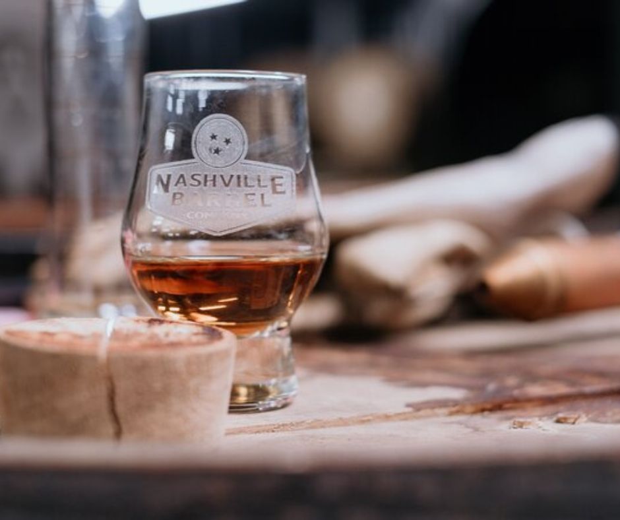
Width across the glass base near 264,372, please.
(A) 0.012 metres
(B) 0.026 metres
B
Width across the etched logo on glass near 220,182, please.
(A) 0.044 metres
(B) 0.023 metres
A
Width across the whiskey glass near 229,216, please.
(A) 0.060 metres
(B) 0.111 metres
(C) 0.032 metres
A
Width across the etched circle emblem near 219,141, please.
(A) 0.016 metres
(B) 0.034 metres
A
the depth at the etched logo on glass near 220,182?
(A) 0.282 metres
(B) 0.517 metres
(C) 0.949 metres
B
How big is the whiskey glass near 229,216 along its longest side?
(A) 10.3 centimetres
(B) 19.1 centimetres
A
